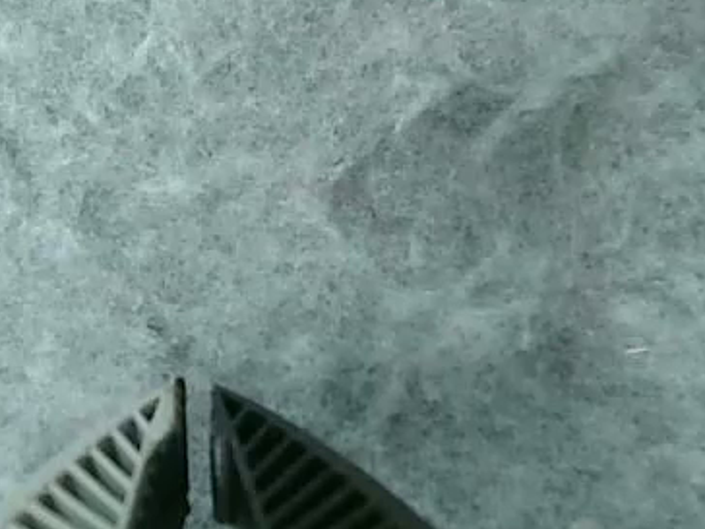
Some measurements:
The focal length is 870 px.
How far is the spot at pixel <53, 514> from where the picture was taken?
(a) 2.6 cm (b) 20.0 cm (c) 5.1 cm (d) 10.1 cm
d
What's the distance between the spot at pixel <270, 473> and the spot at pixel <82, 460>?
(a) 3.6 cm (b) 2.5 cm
b
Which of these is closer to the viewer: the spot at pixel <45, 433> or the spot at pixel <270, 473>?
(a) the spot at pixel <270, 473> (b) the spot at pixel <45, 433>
a
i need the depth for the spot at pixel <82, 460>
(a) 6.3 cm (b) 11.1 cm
b
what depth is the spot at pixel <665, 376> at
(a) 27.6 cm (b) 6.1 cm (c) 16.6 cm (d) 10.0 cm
c
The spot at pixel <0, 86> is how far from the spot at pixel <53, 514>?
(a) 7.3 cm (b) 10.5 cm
b
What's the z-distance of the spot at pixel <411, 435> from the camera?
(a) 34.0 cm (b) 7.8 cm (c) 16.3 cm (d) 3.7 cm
c
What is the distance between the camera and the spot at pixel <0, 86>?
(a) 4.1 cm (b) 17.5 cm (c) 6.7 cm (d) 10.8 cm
b
